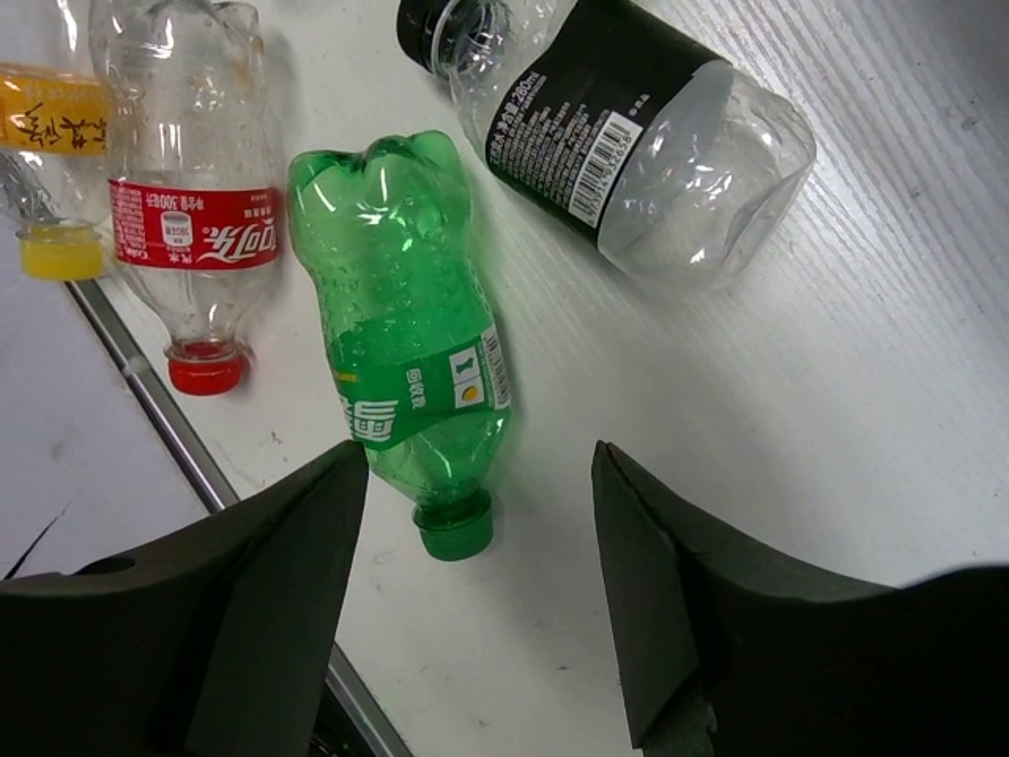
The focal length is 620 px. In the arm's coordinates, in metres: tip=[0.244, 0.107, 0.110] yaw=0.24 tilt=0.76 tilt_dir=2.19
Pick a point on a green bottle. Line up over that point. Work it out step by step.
Green bottle: at (380, 213)
Going straight down, the gripper lands at: (574, 385)
Gap right in the image ~ -0.049 m
Gap up in the image ~ 0.060 m
Image right, in the arm's axes = (cos(yaw), sin(yaw)) = (cos(0.24), sin(0.24)) = (0.971, 0.238)
Image up, in the arm's axes = (-sin(yaw), cos(yaw)) = (-0.238, 0.971)
Move = gap right * image right + gap up * image up = -0.049 * (0.971, 0.238) + 0.060 * (-0.238, 0.971) = (-0.062, 0.047) m
Goal = tip + move = (0.244, 0.107) + (-0.062, 0.047) = (0.182, 0.154) m
Length of the move = sqrt((-0.062)**2 + 0.047**2) = 0.078 m
Lined up before the move (within 0.02 m)? 0.078 >= 0.02, so no
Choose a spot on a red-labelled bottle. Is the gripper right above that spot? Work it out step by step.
Red-labelled bottle: at (197, 204)
Going straight down, the gripper lands at: (574, 385)
Gap right in the image ~ -0.136 m
Gap up in the image ~ 0.067 m
Image right, in the arm's axes = (cos(yaw), sin(yaw)) = (cos(0.24), sin(0.24)) = (0.971, 0.238)
Image up, in the arm's axes = (-sin(yaw), cos(yaw)) = (-0.238, 0.971)
Move = gap right * image right + gap up * image up = -0.136 * (0.971, 0.238) + 0.067 * (-0.238, 0.971) = (-0.148, 0.033) m
Goal = tip + move = (0.244, 0.107) + (-0.148, 0.033) = (0.096, 0.140) m
Length of the move = sqrt((-0.148)**2 + 0.033**2) = 0.152 m
Lined up (within 0.02 m)? 0.152 >= 0.02, so no
